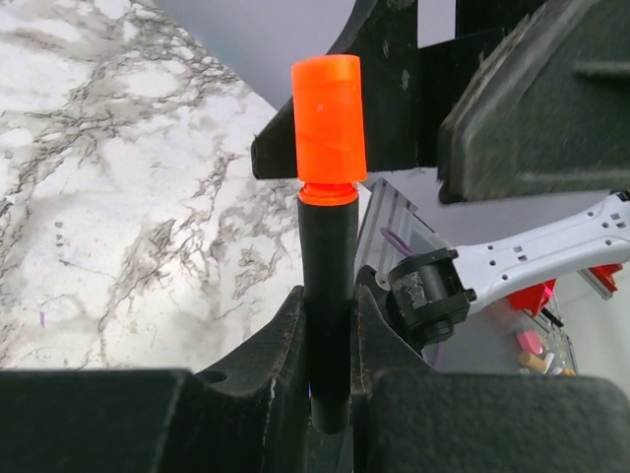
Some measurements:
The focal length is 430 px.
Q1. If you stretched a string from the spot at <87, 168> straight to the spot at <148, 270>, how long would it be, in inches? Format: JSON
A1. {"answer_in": 4.5}

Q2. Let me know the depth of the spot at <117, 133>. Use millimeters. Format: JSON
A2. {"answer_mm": 458}

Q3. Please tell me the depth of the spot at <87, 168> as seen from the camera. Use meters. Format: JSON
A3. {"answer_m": 0.415}

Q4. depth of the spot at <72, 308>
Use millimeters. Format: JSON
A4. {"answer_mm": 342}

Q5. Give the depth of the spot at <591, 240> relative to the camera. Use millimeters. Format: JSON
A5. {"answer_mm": 399}

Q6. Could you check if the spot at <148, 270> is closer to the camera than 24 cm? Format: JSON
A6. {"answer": false}

